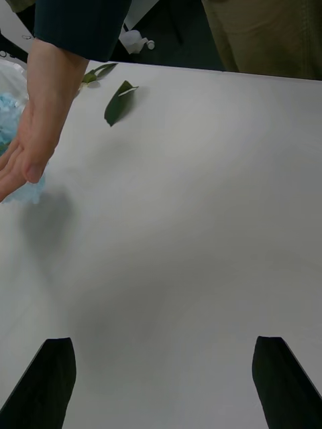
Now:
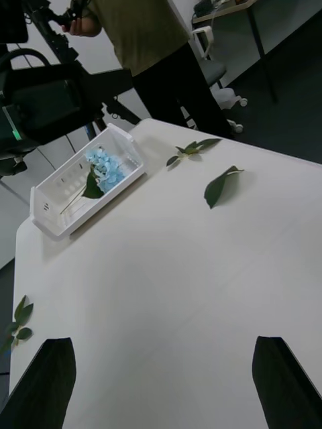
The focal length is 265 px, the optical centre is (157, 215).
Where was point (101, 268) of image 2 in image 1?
[11, 206]
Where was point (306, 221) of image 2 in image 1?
[191, 117]
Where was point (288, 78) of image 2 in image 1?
[190, 18]
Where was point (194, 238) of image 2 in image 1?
[98, 156]
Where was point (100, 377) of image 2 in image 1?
[22, 296]
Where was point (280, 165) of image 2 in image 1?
[169, 76]
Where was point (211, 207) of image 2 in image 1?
[111, 125]
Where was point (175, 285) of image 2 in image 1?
[83, 199]
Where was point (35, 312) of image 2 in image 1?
out of view
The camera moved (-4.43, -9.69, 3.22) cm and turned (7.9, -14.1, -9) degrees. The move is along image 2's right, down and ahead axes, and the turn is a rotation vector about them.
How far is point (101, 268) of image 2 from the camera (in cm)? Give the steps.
Same point in image 1: (11, 206)
Lens distortion: small
Without the rotation = (11, 206) rotated by (-7.9, 14.1, 9) degrees = (87, 226)
Shift in y = 226 − 268 = -42 px
Pixels from centre = 226 − 215 = 11 px
Depth = (focal length × move down − pixels from centre × move ahead) / shift = (265 × (-9.69) − 11 × 3.22) / (-42) = (-2567.85 − 35.42) / (-42) = -2603.27 / (-42) = 62.0 cm
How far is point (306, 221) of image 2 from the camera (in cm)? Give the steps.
Same point in image 1: (191, 117)
Lens distortion: small
Without the rotation = (191, 117) rotated by (-7.9, 14.1, 9) degrees = (271, 163)
Shift in y = 163 − 221 = -58 px
Pixels from centre = 163 − 215 = -52 px
Depth = (focal length × move down − pixels from centre × move ahead) / shift = (265 × (-9.69) − (-52) × 3.22) / (-58) = (-2567.85 − (-167.44)) / (-58) = -2400.41 / (-58) = 41.4 cm
